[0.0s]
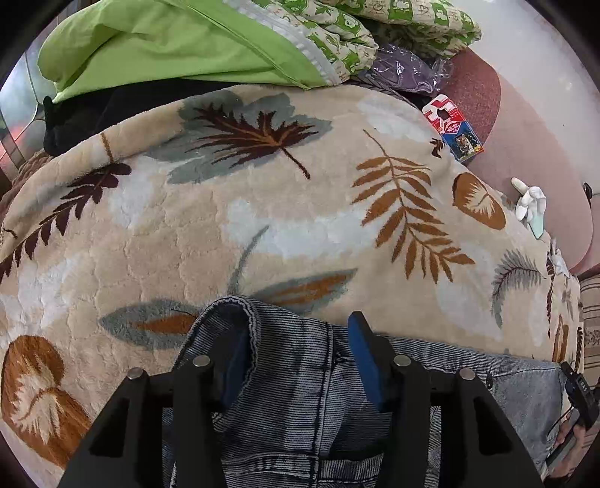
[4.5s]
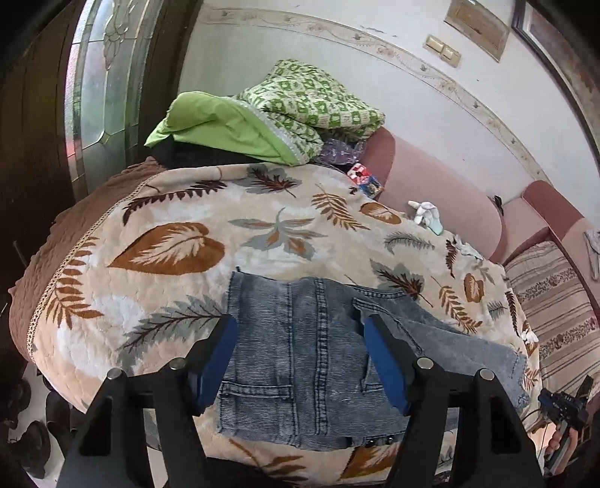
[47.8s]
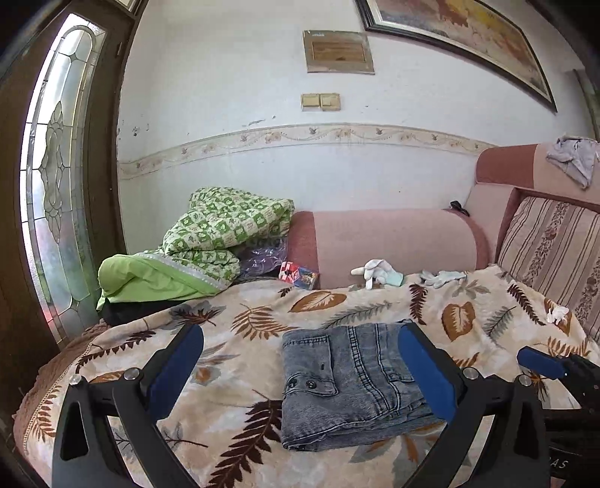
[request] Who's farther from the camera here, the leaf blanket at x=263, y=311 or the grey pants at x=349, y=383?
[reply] The leaf blanket.
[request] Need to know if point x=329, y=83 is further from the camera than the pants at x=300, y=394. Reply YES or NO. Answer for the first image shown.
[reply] YES.
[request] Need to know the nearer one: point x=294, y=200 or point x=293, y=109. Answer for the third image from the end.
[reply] Point x=294, y=200.
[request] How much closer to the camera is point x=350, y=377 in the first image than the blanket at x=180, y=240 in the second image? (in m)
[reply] 0.199 m.
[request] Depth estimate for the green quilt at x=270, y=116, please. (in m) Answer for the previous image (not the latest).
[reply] 0.498 m.
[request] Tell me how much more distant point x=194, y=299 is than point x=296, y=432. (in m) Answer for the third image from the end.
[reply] 0.039 m.
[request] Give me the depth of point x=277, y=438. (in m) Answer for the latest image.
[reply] 0.222 m.
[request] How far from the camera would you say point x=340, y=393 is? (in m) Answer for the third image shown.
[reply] 0.245 m.
